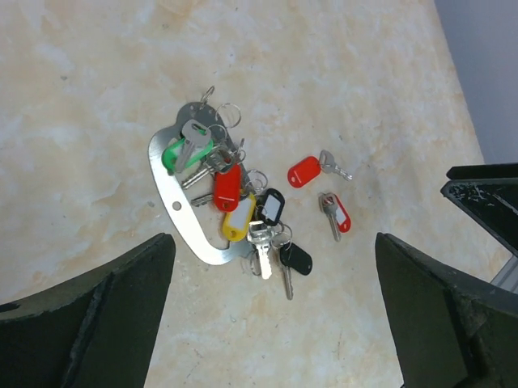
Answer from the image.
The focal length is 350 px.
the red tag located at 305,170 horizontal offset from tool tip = right by 3.3 centimeters
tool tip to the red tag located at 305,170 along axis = 17.8 centimeters
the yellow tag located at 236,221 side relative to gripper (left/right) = left
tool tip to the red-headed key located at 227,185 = 16.2 centimeters
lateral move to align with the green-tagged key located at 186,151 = left by 7.4 centimeters
